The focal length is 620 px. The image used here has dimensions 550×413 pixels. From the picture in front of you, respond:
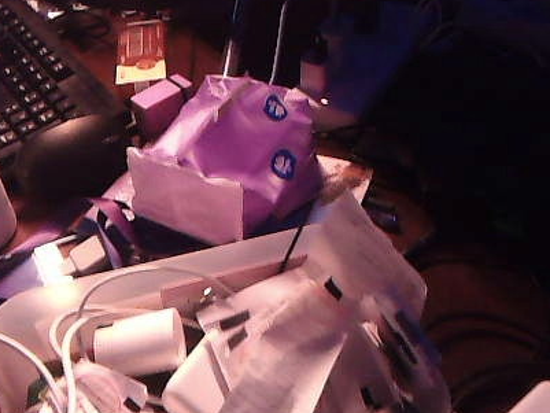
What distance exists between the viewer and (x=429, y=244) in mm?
486

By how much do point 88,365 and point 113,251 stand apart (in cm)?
14.1

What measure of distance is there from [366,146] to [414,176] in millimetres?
58

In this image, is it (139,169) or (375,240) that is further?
(139,169)

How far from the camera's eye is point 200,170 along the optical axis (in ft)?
1.408

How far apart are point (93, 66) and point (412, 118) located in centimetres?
33.7

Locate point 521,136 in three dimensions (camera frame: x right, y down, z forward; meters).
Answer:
(0.223, -0.063, 0.564)

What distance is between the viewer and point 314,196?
1.675 feet

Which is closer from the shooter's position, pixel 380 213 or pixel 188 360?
pixel 188 360

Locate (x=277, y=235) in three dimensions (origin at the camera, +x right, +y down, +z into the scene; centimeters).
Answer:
(0.2, 1.8, 38.7)

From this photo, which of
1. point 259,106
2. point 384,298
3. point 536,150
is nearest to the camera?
point 384,298

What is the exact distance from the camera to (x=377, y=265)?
317 millimetres

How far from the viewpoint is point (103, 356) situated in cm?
34.5

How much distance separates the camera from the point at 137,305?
1.226 feet

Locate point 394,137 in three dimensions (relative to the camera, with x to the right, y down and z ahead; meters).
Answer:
(0.110, -0.063, 0.575)

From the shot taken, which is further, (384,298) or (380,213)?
(380,213)

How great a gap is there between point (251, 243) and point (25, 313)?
5.31 inches

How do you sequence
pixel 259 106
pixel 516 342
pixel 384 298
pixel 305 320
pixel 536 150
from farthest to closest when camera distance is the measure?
1. pixel 536 150
2. pixel 259 106
3. pixel 516 342
4. pixel 305 320
5. pixel 384 298

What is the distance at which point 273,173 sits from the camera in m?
0.470

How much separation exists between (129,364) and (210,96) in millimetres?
224

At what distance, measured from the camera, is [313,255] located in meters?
0.366

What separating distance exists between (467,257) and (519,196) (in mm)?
74

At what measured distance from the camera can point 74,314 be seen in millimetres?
359
